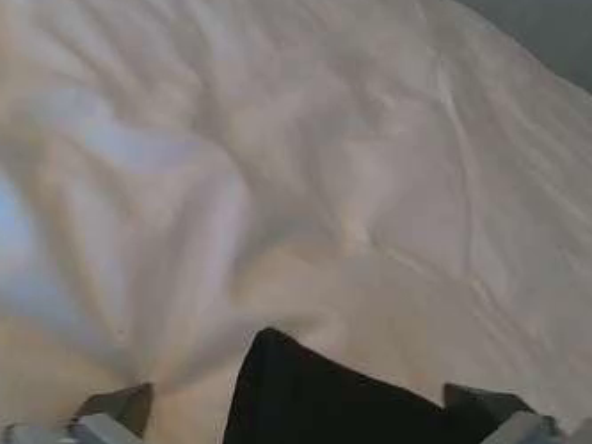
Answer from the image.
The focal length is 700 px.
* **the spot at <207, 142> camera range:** 299 mm
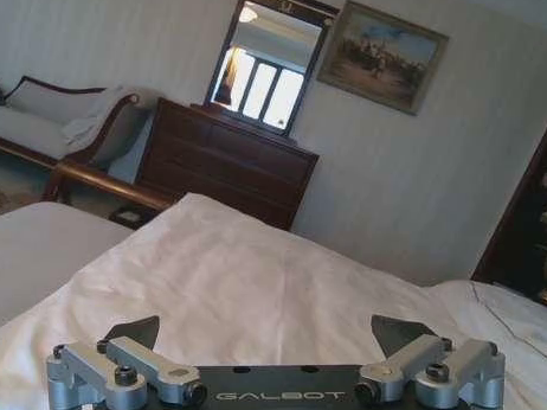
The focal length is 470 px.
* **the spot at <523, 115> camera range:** 3617 mm
